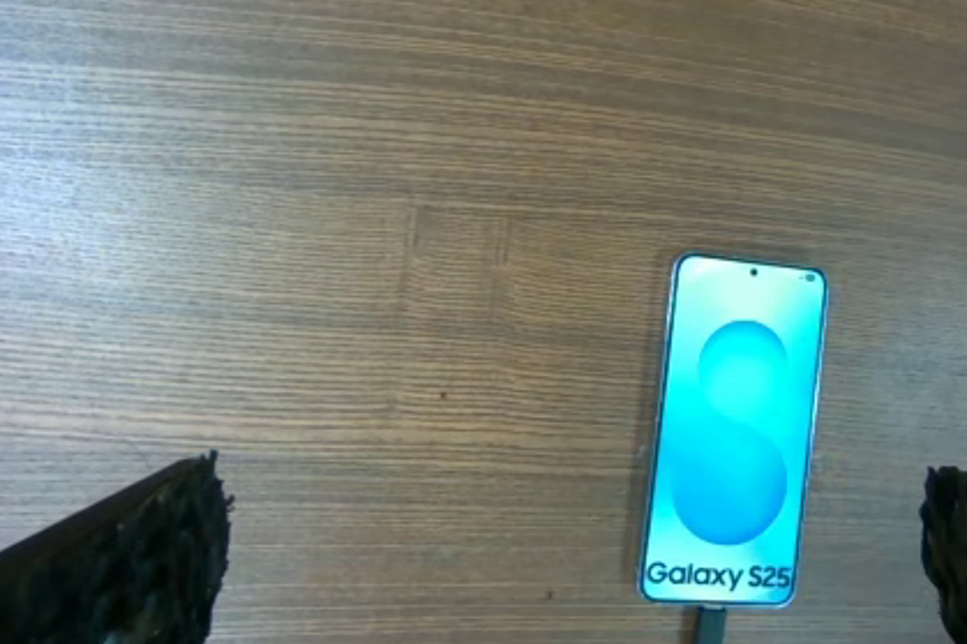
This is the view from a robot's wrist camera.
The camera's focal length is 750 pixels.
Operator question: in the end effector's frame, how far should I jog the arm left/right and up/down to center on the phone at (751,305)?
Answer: Right 69 mm, down 92 mm.
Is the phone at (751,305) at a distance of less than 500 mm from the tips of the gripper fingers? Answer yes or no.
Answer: Yes.
